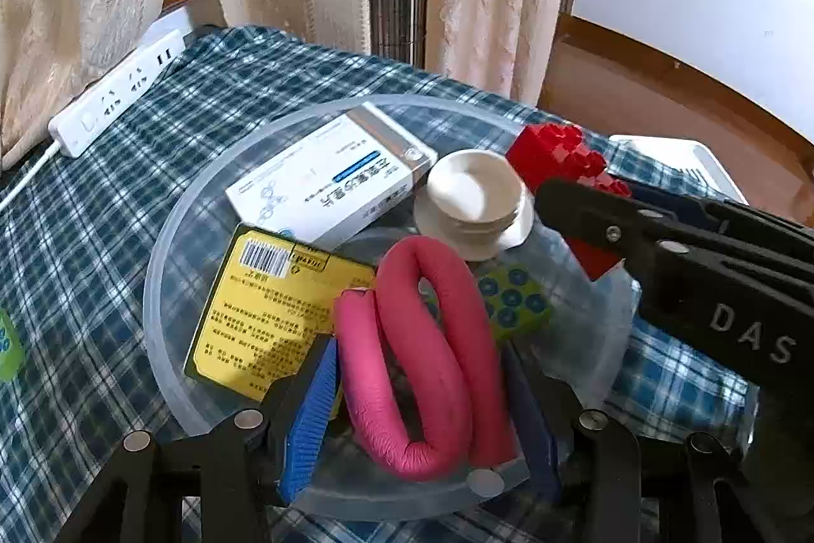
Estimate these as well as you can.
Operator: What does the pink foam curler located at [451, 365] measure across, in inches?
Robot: Approx. 1.7 inches
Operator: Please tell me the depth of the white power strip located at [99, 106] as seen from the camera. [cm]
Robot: Approx. 27.3 centimetres
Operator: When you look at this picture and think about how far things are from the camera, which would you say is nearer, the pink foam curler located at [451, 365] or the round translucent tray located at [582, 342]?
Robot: The pink foam curler
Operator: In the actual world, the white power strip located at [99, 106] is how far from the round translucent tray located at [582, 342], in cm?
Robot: Approx. 44.0 centimetres
